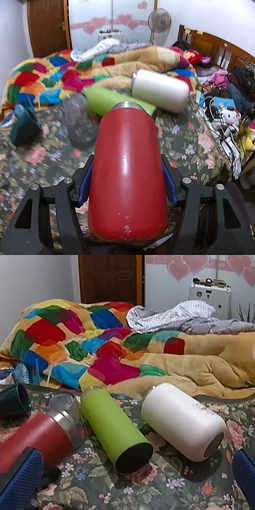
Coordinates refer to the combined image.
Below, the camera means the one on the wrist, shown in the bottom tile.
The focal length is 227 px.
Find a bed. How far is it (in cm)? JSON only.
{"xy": [179, 366], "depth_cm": 75.7}
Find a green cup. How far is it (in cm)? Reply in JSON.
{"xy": [114, 429], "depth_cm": 34.7}
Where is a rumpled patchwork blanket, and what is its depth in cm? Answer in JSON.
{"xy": [106, 350], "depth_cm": 82.1}
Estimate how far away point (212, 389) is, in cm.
64.4
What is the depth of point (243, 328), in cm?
83.2
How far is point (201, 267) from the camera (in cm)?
189.2
